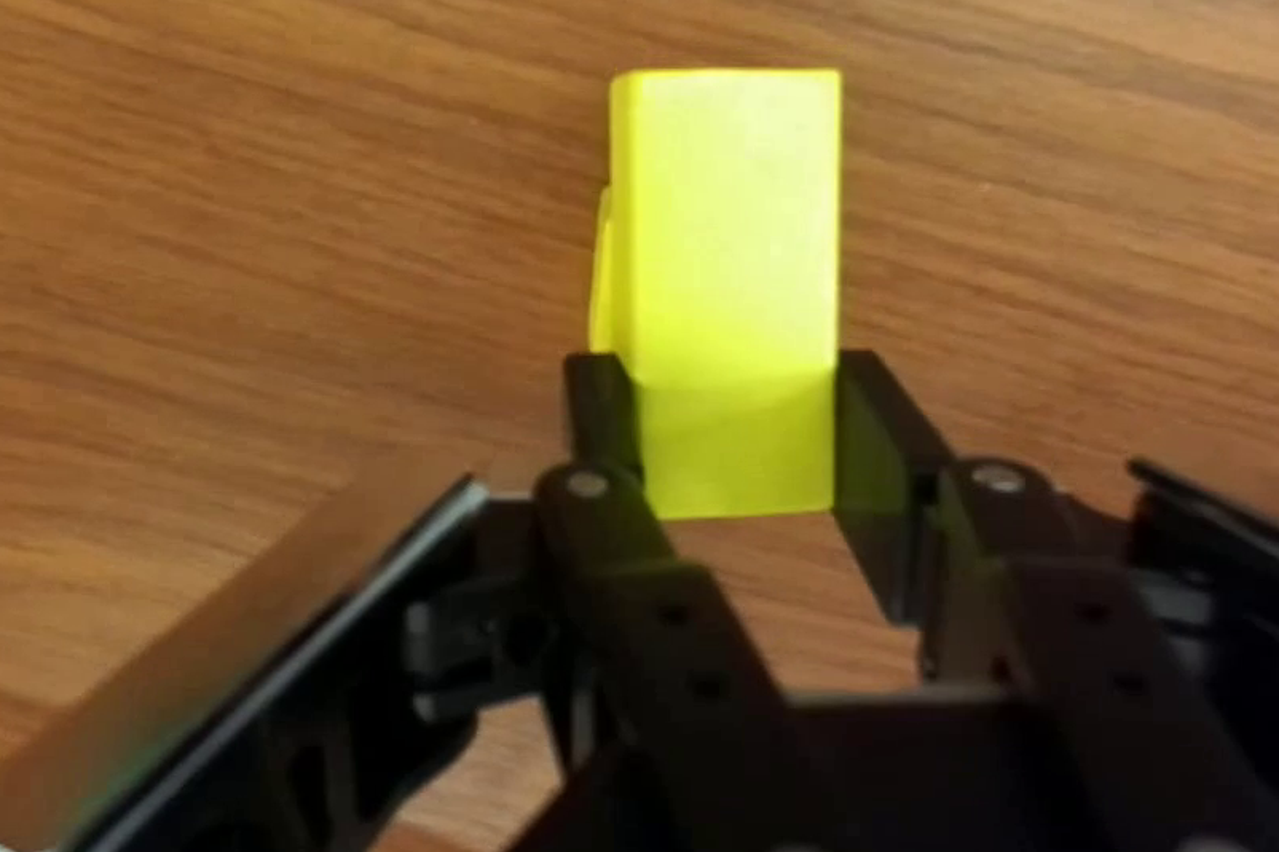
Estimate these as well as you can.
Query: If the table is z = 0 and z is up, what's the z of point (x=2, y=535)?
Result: 0.0cm
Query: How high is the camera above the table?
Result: 19.9cm
